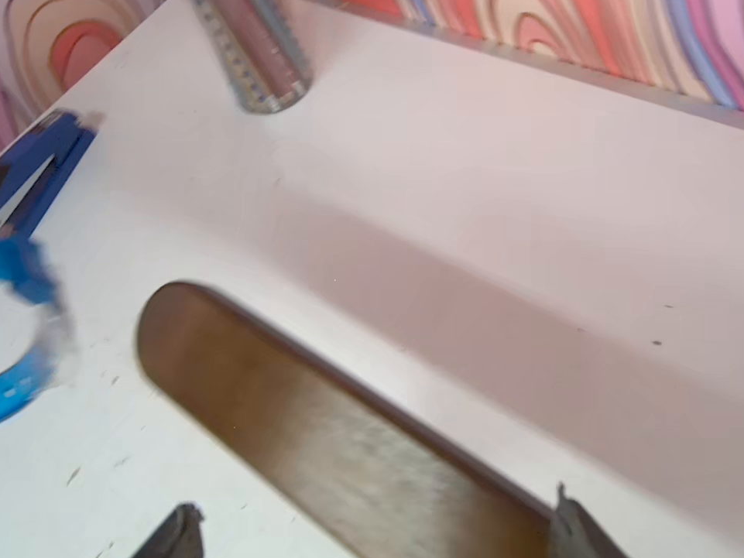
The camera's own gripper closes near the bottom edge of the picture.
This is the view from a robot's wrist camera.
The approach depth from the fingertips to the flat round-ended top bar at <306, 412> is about 8.5 centimeters.
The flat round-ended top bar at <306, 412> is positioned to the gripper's left.
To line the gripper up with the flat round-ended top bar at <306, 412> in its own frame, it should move 3.0 centimeters to the left and 5.6 centimeters down.
